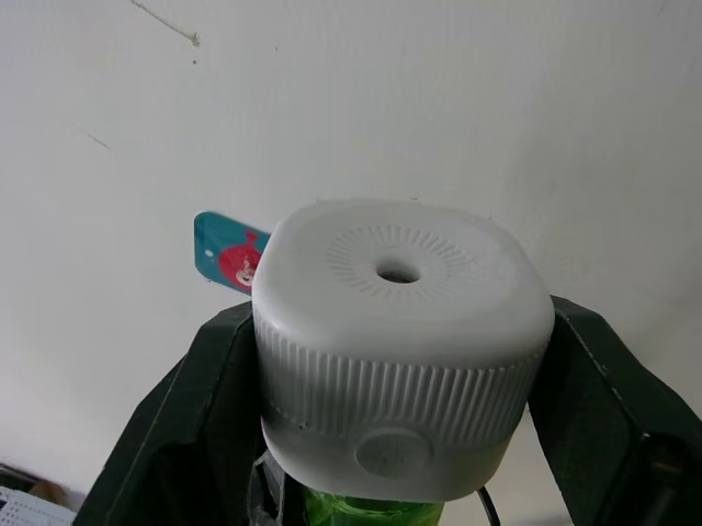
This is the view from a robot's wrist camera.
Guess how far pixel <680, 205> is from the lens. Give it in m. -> 0.187 m
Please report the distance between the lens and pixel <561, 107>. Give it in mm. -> 172 mm
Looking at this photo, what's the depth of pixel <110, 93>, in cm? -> 22.2 cm
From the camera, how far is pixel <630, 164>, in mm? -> 180 mm
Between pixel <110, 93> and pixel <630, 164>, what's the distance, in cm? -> 25.3 cm
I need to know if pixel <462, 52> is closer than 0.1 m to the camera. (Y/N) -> N
